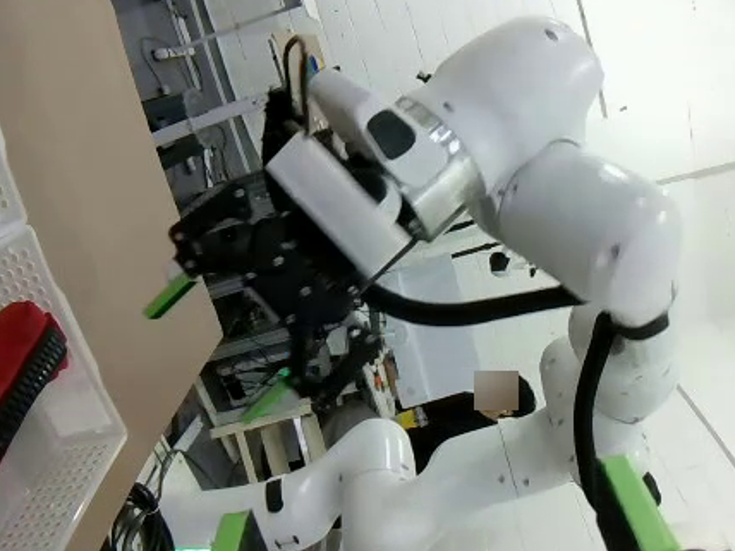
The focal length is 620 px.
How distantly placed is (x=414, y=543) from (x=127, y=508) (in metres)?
0.37

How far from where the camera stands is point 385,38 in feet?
11.83

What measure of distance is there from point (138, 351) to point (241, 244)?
380mm

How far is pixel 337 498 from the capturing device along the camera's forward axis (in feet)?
2.70

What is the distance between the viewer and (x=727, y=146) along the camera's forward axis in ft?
11.60

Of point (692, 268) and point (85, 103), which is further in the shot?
point (692, 268)

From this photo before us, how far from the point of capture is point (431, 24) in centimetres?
355.0

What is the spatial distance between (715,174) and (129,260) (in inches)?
153.74

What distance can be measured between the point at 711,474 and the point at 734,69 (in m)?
2.50

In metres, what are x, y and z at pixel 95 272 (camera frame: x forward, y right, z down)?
(0.648, -0.302, -0.007)

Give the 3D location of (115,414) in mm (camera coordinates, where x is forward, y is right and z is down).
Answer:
(503, -220, 118)

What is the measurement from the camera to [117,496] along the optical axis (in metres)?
0.56

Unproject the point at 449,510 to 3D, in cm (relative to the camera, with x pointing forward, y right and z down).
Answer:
(75.8, 10.4, 30.2)

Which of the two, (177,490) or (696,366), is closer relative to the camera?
(177,490)

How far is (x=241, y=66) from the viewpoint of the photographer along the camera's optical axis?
364.8 centimetres

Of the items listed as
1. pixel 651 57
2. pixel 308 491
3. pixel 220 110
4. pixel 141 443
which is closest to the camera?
pixel 141 443

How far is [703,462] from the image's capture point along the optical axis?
283.0 cm

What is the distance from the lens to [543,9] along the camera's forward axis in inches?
135.03

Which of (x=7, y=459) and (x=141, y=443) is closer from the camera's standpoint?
(x=7, y=459)

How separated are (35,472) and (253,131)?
11.123ft

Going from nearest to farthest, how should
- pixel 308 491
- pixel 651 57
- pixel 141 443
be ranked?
pixel 141 443 < pixel 308 491 < pixel 651 57

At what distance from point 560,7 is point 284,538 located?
351.3cm

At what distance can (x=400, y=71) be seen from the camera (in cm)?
366.9
